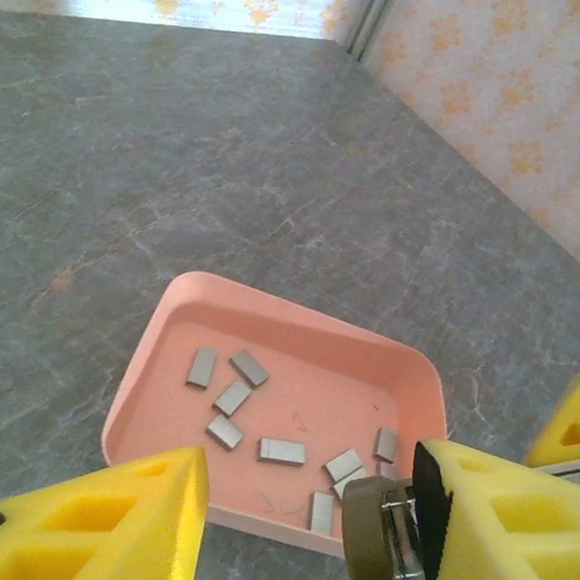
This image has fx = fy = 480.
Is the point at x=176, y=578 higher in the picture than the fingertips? No.
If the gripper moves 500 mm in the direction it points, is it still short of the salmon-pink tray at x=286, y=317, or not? no
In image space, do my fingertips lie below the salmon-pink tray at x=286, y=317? Yes.
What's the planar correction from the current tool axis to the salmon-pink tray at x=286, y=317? In the gripper's own frame, pointing the fingers straight at the salmon-pink tray at x=286, y=317 calls for a shift of 15 mm to the left and 76 mm down.
